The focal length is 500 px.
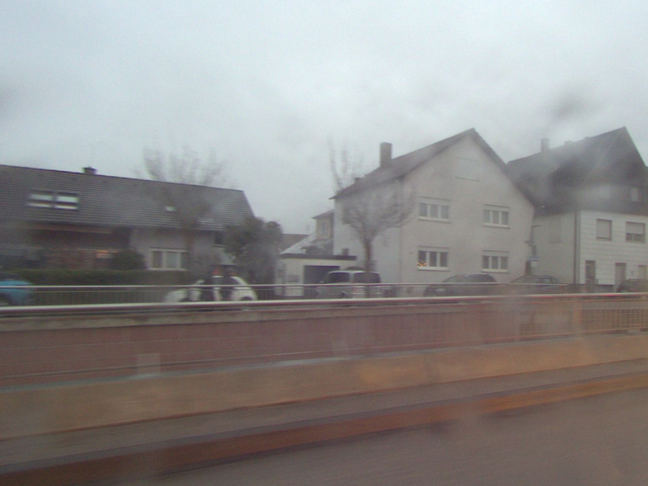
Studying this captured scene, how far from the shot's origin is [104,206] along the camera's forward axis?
107 ft

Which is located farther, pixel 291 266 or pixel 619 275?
pixel 619 275

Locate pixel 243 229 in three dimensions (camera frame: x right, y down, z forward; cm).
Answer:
(-481, -79, 3148)

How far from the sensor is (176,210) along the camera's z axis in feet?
49.9

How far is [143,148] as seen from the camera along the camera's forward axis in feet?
48.1

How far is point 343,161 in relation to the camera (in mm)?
18356

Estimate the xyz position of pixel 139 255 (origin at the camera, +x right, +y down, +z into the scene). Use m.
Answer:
(-10.65, 0.74, 30.85)

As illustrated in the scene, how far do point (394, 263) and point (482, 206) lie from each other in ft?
23.7

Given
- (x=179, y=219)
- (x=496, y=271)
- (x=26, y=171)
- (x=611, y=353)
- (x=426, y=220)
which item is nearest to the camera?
(x=611, y=353)

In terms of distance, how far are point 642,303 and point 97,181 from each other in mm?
35098

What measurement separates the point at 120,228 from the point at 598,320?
31418 mm

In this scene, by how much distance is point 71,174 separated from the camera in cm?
3579

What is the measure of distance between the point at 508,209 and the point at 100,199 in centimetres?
2581

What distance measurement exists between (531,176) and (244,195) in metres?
23.0

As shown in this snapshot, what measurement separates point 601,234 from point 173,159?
106 ft

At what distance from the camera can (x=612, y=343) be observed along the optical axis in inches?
285

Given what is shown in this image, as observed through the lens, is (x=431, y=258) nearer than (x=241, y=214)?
Yes

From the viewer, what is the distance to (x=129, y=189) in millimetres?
35788

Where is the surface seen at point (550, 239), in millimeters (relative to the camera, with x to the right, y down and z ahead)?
(17636, -322, 36950)

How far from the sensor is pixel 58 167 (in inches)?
1424

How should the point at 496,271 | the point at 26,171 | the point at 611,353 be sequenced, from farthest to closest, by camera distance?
the point at 26,171
the point at 496,271
the point at 611,353

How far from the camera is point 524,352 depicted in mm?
6595

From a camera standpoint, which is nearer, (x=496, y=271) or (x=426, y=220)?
(x=426, y=220)
